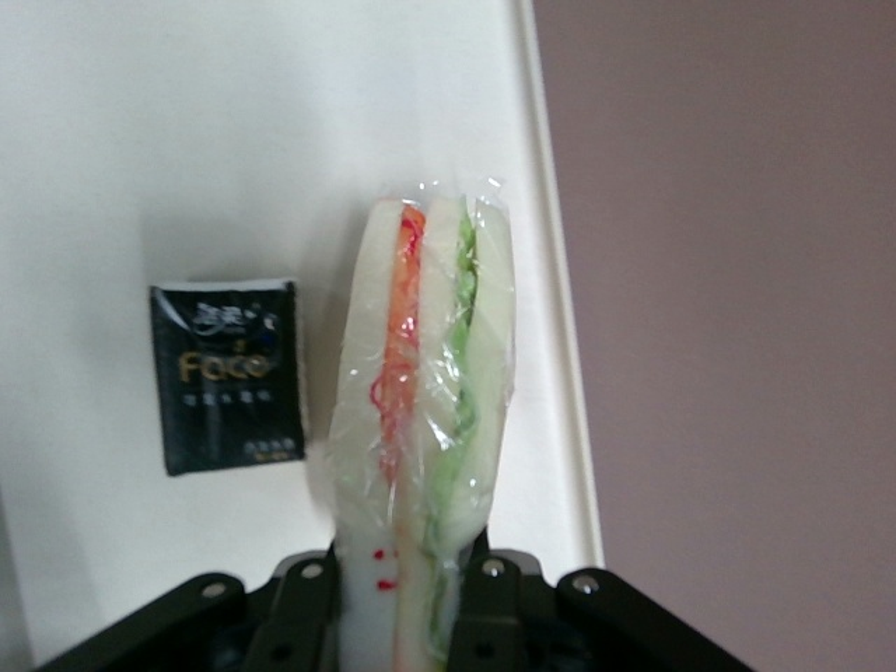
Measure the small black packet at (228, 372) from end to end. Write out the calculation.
True size ≈ 7.0 cm
Edge pixels: (222, 283), (236, 466)
Size in pixels = sqrt((236 - 222)^2 + (466 - 283)^2) = 184 px
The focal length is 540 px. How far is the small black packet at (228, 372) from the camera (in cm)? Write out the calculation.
Distance from the camera = focal length * true size / size in pixels = 540 * 7.0 / 184 = 20.5 cm
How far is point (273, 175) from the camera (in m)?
0.231
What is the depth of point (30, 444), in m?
0.218
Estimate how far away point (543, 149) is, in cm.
25.1
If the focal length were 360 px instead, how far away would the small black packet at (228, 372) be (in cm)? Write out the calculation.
Distance from the camera = focal length * true size / size in pixels = 360 * 7.0 / 184 = 13.7 cm
